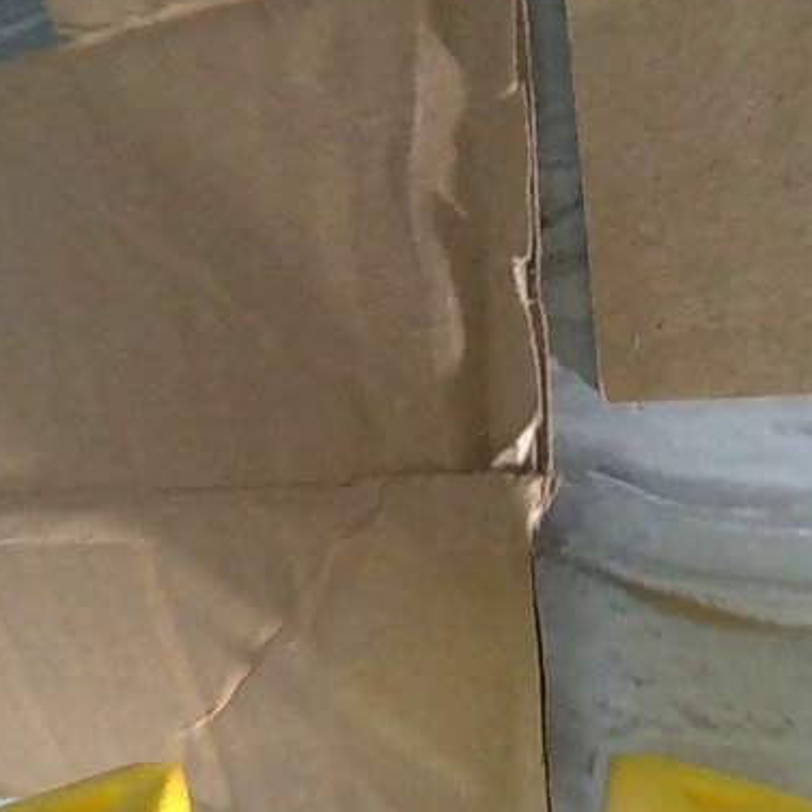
Q1. Tell me the distance from the camera to the paper box at pixel (110, 358). No need to be exact.
A1. 11 cm

Q2. Which way and how far, horizontally and vertically, to line the fingers up with the paper box at pixel (110, 358)? No need to be exact.
A2. left by 4 cm / up by 4 cm

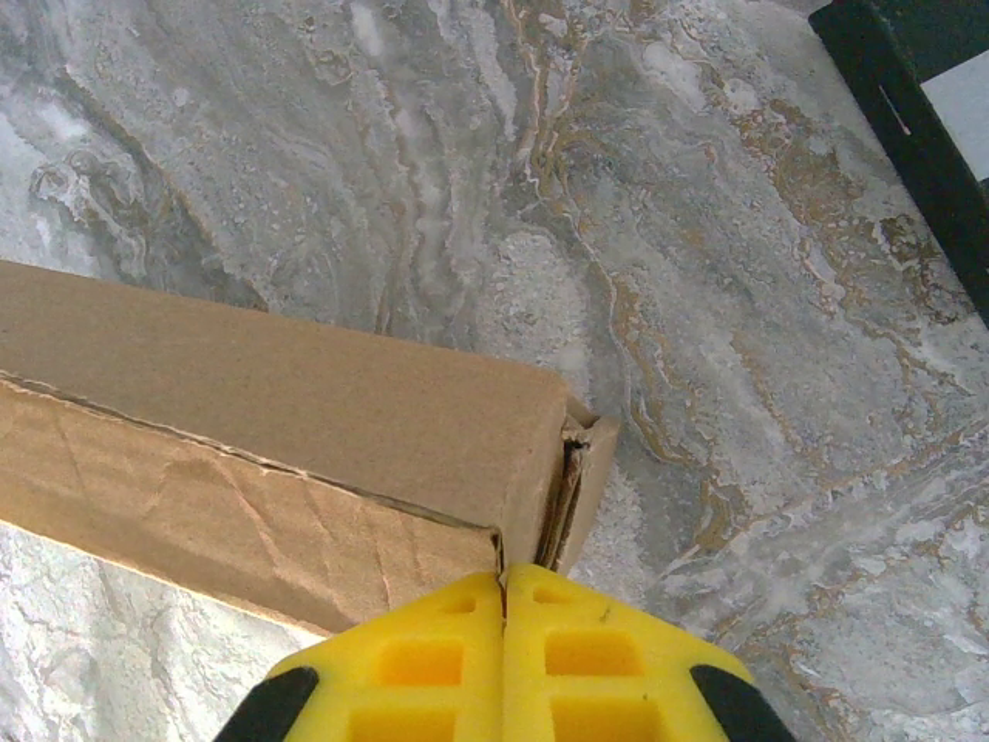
Q3. Tell me the distance from the camera to the black board at pixel (912, 124). No need to be exact.
A3. 22 cm

Q4. Which way and how far, horizontally and vertically, to line the fingers up with the black board at pixel (912, 124)? No need to be exact.
A4. right by 15 cm / up by 6 cm

